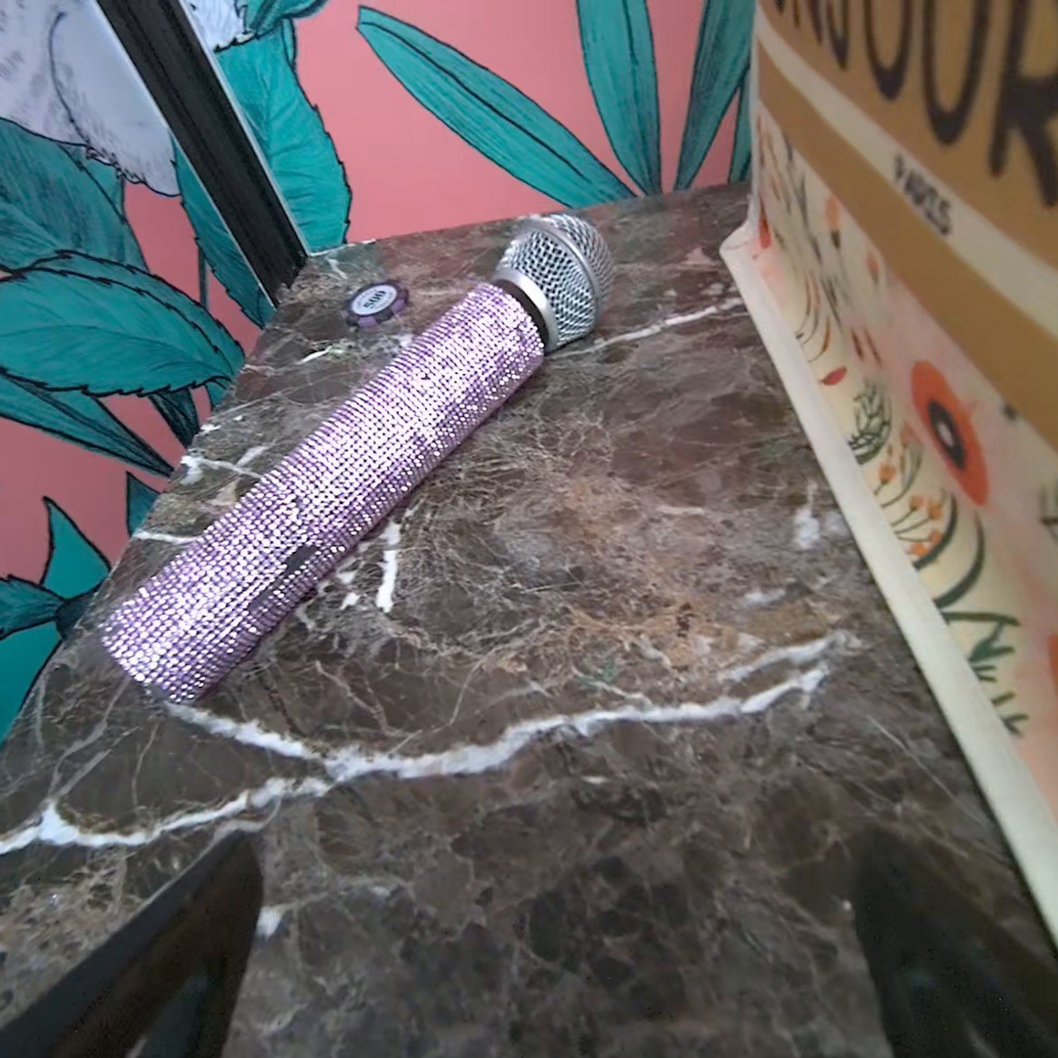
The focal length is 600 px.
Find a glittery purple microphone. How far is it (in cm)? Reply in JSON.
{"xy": [237, 580], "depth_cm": 20.0}
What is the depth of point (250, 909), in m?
0.091
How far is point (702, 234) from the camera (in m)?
0.320
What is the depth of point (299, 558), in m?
0.209
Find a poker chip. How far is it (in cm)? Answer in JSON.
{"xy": [380, 300], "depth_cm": 34.6}
